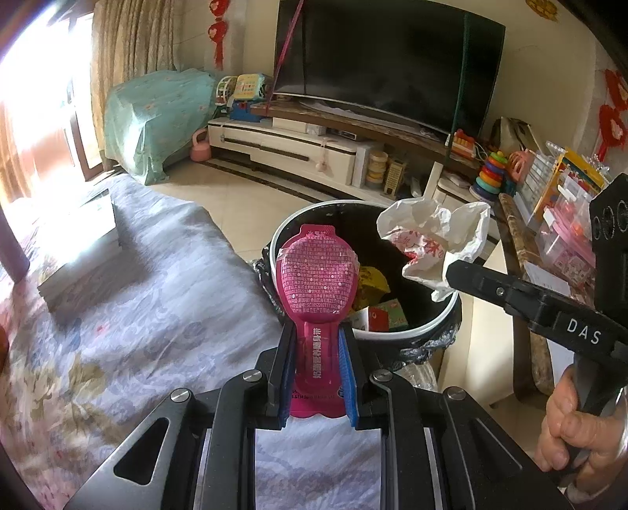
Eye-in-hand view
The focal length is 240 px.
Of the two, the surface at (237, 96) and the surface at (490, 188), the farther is the surface at (237, 96).
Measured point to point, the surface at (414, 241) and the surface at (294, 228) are 6.5 in apart.
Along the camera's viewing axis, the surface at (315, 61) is 36.7 in out.
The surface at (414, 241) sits 5.8 in from the camera.
